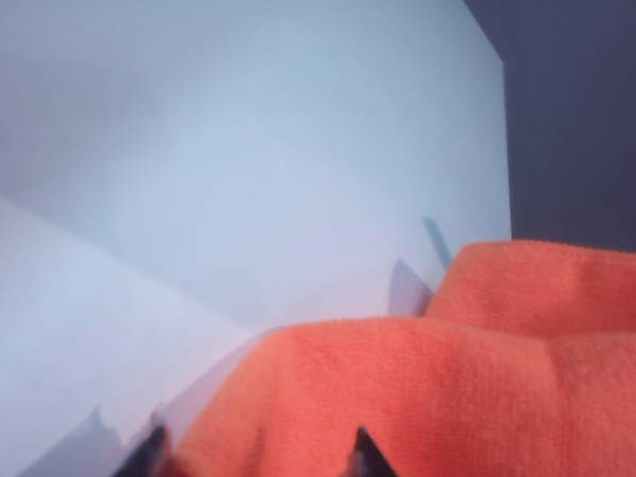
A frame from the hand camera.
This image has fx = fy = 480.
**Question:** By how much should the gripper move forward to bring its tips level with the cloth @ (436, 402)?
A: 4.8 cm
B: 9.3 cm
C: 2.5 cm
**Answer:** A

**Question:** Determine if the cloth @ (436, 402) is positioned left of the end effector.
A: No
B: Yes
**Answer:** A

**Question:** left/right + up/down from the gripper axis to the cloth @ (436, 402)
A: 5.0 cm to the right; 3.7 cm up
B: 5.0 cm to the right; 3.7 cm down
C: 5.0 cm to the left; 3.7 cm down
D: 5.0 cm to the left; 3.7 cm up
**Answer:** B

